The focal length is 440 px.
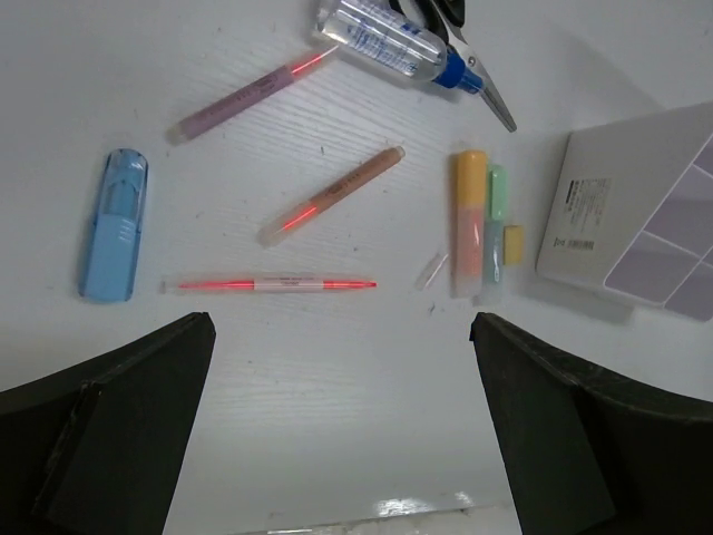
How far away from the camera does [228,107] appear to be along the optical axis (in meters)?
0.258

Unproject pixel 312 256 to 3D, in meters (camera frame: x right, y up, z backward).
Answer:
(-0.033, 0.012, -0.303)

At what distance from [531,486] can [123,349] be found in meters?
0.104

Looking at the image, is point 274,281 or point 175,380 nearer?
point 175,380

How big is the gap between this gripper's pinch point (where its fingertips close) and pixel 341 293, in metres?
0.168

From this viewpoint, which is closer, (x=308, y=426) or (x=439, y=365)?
(x=308, y=426)

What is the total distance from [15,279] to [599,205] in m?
0.409

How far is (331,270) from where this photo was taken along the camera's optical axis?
0.311 metres

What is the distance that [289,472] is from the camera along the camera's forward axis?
0.318 metres

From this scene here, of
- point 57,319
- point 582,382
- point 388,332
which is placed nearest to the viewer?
point 582,382

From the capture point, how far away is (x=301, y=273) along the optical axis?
30.1 cm

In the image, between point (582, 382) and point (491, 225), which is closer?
point (582, 382)

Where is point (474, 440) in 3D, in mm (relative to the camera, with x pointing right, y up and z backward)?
(106, -155, -403)

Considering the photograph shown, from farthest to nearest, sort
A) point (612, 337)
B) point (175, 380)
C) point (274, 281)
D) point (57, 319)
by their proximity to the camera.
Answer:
point (612, 337), point (274, 281), point (57, 319), point (175, 380)

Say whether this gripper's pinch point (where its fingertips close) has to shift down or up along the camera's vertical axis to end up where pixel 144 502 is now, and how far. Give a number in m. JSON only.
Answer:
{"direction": "down", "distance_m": 0.039}

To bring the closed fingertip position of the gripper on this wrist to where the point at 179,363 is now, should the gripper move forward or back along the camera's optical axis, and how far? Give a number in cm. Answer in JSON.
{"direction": "back", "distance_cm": 2.6}

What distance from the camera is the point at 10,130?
21.7cm

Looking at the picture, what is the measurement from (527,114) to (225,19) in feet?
0.845

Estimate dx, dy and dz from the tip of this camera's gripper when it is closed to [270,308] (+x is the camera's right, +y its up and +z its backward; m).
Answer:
(-0.054, -0.007, -0.144)

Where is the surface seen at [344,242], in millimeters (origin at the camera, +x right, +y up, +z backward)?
(-11, 23, -313)

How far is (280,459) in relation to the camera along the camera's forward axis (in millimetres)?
313

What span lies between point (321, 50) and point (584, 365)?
26.3 cm

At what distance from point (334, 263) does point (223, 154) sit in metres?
0.104

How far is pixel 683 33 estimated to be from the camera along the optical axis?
1.534ft

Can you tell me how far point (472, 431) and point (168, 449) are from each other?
1.111ft

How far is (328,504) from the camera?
1.106ft

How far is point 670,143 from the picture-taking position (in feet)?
1.050
